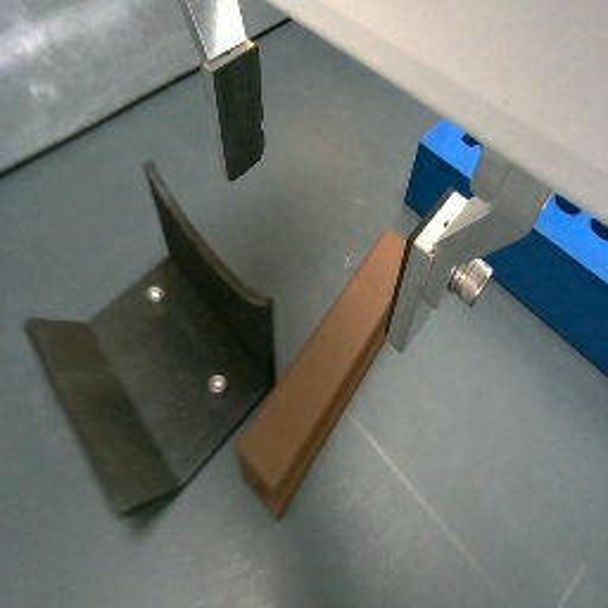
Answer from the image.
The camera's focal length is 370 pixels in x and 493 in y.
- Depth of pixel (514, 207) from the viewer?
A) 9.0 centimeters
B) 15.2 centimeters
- A
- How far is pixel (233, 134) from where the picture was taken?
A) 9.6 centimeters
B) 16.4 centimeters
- B
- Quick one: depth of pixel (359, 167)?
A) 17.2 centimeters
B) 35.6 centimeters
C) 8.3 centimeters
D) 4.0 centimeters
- B
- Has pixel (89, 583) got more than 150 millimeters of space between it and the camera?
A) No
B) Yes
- B
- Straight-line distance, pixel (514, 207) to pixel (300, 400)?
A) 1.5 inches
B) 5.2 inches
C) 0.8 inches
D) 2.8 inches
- B
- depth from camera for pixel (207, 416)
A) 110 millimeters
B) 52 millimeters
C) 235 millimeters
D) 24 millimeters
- C
